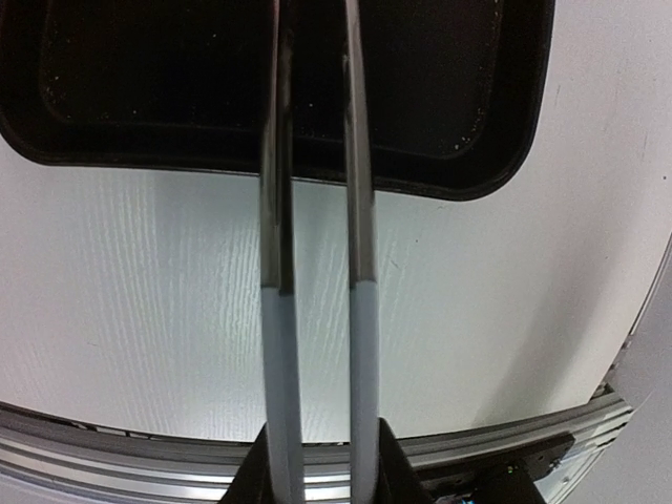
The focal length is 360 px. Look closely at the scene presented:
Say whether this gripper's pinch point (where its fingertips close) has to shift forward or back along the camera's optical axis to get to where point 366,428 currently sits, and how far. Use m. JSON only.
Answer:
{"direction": "back", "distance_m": 0.026}

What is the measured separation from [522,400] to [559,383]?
0.136 ft

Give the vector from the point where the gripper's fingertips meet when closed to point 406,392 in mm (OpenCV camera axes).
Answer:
(52, 40, 130)

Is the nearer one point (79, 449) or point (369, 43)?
point (369, 43)

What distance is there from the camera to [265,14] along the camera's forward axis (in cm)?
12.5

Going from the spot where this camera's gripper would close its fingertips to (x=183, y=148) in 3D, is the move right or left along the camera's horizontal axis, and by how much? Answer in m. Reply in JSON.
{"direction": "left", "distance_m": 0.055}

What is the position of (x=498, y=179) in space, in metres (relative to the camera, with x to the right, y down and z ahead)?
(0.075, -0.033, 0.146)

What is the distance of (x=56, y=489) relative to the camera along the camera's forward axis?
0.205 m

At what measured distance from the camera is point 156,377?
0.187 m

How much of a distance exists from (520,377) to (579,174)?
0.516 feet

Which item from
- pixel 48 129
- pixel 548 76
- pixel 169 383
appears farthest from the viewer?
pixel 169 383

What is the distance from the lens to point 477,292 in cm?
19.9

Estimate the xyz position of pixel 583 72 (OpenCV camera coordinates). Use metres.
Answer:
(0.146, -0.103, 0.154)

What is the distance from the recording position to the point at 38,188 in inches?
5.29

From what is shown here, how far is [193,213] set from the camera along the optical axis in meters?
0.155

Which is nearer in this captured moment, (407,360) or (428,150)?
(428,150)

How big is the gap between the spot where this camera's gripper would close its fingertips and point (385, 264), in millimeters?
104

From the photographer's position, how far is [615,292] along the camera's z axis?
9.02 inches

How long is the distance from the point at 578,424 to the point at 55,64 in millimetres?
497

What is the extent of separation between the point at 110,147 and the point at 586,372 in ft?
1.268

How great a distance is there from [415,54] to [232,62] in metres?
0.079

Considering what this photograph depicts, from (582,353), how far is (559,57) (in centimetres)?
23.7

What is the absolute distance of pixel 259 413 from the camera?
0.210m

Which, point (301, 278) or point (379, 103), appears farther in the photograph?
point (301, 278)

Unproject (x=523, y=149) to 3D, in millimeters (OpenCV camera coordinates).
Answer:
(87, -46, 141)

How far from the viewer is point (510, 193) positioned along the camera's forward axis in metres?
0.177

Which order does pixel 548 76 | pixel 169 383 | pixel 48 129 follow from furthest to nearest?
pixel 169 383 > pixel 548 76 > pixel 48 129
